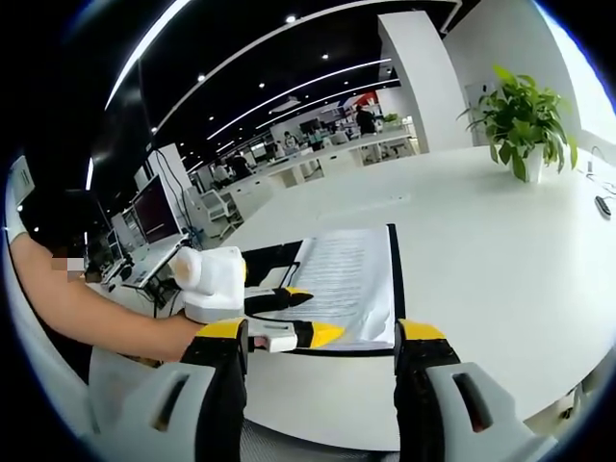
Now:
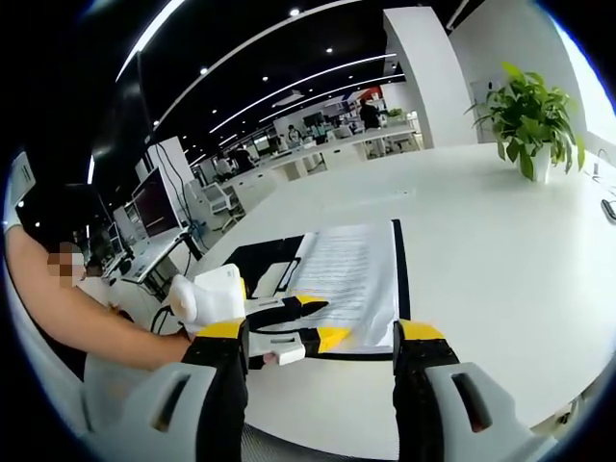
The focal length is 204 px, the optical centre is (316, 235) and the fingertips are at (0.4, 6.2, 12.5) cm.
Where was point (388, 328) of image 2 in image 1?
[386, 325]
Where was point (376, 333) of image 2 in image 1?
[373, 329]
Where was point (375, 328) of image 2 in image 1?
[372, 324]
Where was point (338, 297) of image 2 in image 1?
[334, 297]
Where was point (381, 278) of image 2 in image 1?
[376, 278]
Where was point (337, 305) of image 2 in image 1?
[334, 304]
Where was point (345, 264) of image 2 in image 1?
[341, 265]
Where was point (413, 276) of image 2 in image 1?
[408, 277]
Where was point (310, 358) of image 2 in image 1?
[310, 356]
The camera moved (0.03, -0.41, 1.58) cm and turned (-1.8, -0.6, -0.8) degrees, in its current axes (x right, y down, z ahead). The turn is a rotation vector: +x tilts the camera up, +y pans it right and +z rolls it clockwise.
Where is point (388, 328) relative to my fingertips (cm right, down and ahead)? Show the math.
Match in image 1: (386, 325)
Lens distortion: too large to triangulate
Depth by eye ≈ 21.6 cm
Right of the camera ≈ 8.7 cm
Down from the camera ≈ 11.2 cm
Offset = (right, down, depth) - fingertips = (8.7, 11.2, 21.6) - (0.4, 6.2, 12.5) = (8.3, 5.0, 9.1) cm
Would the fingertips close on that exact spot? no
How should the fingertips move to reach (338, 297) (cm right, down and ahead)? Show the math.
Match in image 1: (334, 297)
Lens distortion: small
Without the rotation = (334, 297) rotated by (1.8, 0.6, 0.8) degrees = (335, 290)
Shift in y = 290 - 297 = -7 px, too small to triangulate
Depth by eye ≈ 29.5 cm
Right of the camera ≈ 3.4 cm
Down from the camera ≈ 9.4 cm
Offset = (right, down, depth) - fingertips = (3.4, 9.4, 29.5) - (0.4, 6.2, 12.5) = (3.0, 3.2, 17.0) cm
Would the fingertips close on that exact spot? no
